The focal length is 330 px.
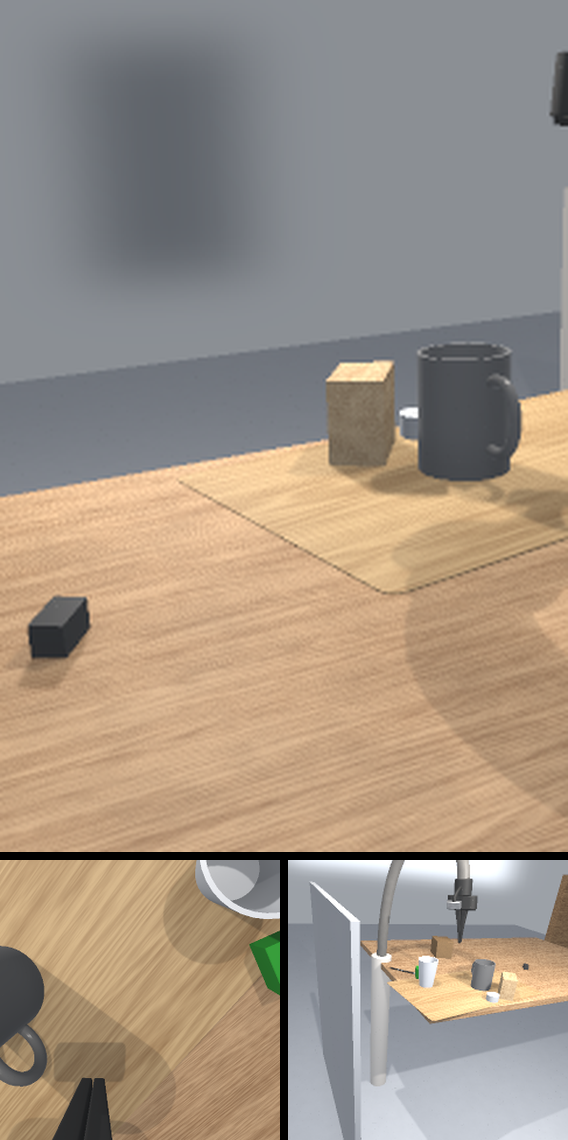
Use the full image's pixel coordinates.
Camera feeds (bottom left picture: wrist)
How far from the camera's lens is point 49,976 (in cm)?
28.7

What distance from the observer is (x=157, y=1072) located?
306mm

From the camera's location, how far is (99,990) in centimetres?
28.9

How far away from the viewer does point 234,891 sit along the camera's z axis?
0.859 ft

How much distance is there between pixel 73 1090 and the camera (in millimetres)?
313

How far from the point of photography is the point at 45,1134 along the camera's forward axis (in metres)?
0.33
